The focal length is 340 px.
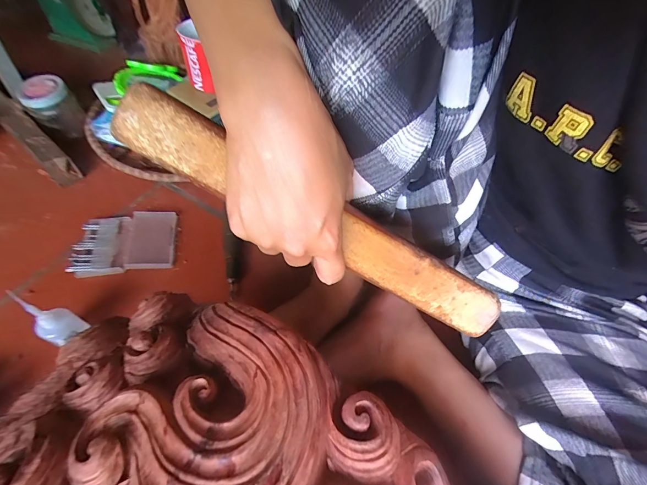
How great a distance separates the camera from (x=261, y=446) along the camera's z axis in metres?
0.180

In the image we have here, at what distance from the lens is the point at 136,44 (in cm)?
72.7

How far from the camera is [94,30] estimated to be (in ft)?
2.402

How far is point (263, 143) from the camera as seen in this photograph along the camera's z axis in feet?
0.568

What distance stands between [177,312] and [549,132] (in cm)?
28.0

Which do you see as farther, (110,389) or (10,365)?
(10,365)

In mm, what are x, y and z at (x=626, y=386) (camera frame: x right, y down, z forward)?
(272, 129, 302)

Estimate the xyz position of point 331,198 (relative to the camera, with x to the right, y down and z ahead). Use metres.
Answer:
(0.005, -0.025, 0.192)

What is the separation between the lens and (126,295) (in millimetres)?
462

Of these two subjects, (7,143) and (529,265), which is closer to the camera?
(529,265)

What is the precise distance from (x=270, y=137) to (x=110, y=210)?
46.9cm

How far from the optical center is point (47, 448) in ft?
0.583

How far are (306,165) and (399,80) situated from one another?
0.066 metres

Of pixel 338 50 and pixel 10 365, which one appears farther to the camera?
pixel 10 365

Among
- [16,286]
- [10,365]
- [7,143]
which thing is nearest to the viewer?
[10,365]

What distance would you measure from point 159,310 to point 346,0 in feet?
0.767

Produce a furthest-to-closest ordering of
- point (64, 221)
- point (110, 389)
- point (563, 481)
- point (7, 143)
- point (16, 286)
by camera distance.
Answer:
point (7, 143) > point (64, 221) > point (16, 286) > point (563, 481) > point (110, 389)

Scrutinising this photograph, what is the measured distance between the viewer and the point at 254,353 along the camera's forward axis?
0.214m

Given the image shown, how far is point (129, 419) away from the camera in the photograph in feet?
0.611

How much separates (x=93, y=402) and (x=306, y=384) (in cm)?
12.8

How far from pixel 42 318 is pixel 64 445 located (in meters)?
0.242

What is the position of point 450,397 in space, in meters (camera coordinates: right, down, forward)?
(0.138, 0.168, 0.364)

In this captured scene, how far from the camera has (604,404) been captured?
0.299 meters
